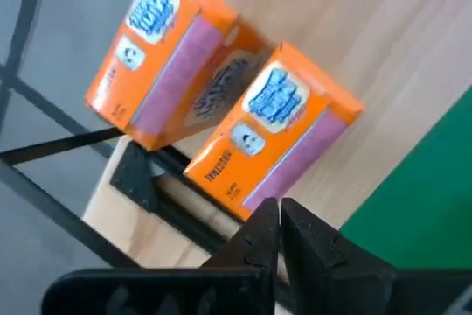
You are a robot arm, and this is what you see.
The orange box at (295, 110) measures 0.039m across.
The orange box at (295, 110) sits 0.108m from the camera.
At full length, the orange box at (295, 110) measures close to 0.068m.
